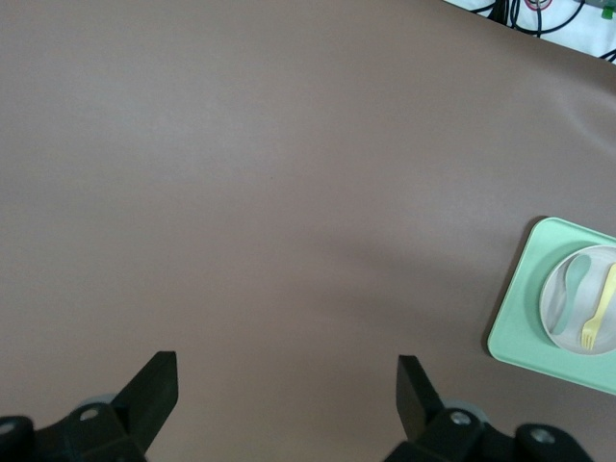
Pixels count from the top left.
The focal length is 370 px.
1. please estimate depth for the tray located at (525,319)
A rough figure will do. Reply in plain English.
Seen from the camera, the tray located at (525,319) lies at a depth of 652 mm.
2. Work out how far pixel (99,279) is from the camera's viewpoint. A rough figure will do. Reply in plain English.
The distance from the camera to pixel (99,279) is 604 mm.
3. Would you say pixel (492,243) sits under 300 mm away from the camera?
Nope.
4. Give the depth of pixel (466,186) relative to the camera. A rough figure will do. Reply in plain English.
The z-distance from the camera to pixel (466,186) is 625 mm.
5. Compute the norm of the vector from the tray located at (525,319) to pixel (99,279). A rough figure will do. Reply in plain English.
The Euclidean distance from the tray located at (525,319) to pixel (99,279) measures 727 mm.
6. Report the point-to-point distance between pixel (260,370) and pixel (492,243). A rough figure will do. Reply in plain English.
The actual distance between pixel (260,370) and pixel (492,243) is close to 455 mm.
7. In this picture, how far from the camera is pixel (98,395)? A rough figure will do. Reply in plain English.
Looking through the camera, pixel (98,395) is about 627 mm away.
